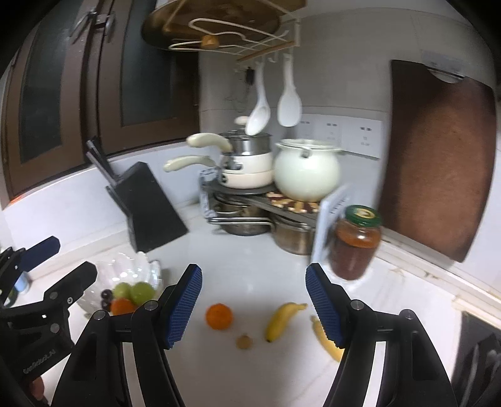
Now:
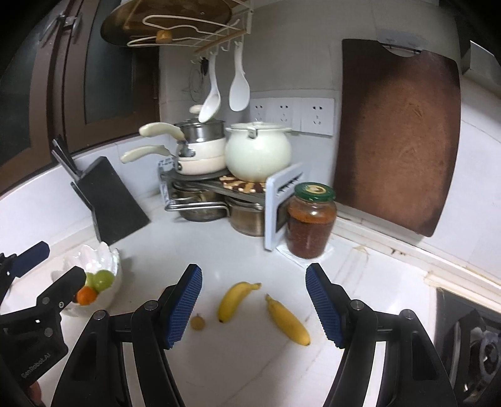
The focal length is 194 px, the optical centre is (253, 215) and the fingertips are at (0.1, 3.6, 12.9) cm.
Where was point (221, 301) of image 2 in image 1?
[269, 321]
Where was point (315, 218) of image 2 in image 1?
[362, 243]
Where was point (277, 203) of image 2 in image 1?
[327, 225]
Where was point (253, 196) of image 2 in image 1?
[302, 216]
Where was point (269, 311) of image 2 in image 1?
[315, 332]
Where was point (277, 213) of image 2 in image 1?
[326, 234]
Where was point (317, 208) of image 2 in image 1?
[364, 232]
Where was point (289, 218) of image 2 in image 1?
[336, 240]
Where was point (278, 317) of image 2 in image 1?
[323, 338]
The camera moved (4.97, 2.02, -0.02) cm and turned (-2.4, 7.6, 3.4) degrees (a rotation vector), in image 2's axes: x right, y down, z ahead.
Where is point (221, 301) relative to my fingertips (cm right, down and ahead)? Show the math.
In image 1: (269, 321)
Lens distortion: too large to triangulate
Estimated depth ≈ 28.5 cm
Right of the camera ≈ -5.0 cm
Down from the camera ≈ 13.8 cm
Offset = (right, down, depth) - fingertips = (-5.0, 13.8, 28.5) - (0.1, 3.6, 12.9) = (-5.1, 10.2, 15.6) cm
Between the fingers? no
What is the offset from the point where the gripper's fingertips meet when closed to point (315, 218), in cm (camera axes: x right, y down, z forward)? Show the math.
In image 1: (362, 243)
Lens distortion: too large to triangulate
Estimated depth ≈ 34.6 cm
Right of the camera ≈ 11.4 cm
Down from the camera ≈ 0.7 cm
Offset = (right, down, depth) - fingertips = (11.4, 0.7, 34.6) - (0.1, 3.6, 12.9) = (11.3, -2.9, 21.7) cm
Between the fingers? no
